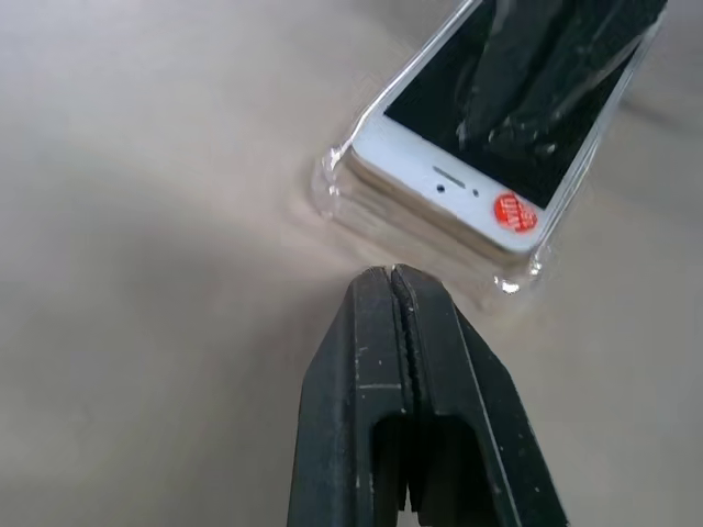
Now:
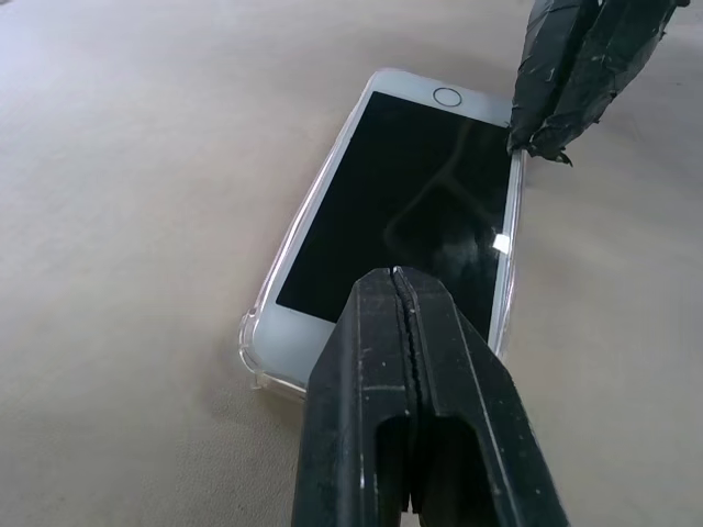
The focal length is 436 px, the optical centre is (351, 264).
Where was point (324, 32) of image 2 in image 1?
out of view
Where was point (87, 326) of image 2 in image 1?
[189, 131]
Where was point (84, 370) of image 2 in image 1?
[183, 165]
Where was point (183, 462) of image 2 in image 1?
[257, 253]
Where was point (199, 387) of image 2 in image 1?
[278, 200]
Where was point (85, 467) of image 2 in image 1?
[176, 236]
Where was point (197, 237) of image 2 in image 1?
[294, 81]
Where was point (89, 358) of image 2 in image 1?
[188, 156]
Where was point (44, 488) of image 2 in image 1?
[143, 243]
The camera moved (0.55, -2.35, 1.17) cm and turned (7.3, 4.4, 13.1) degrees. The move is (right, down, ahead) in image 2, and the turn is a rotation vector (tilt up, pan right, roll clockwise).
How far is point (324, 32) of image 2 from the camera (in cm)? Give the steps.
Match in image 1: out of view, so can't triangulate
Estimated depth ≈ 18.1 cm
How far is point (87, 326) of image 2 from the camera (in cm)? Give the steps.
Match in image 1: (189, 131)
Lens distortion: small
Without the rotation = (189, 131) rotated by (-7.3, -4.4, -13.1) degrees = (134, 230)
Disparity in y = 230 − 326 = -96 px
Pixels from centre = 230 − 264 = -34 px
Depth = (focal length × move down − pixels from centre × move ahead) ÷ disparity = (436 × (-2.35) − (-34) × 1.17) ÷ (-96) = (-1024.6 − (-39.78)) ÷ (-96) = -984.82 ÷ (-96) = 10.3 cm
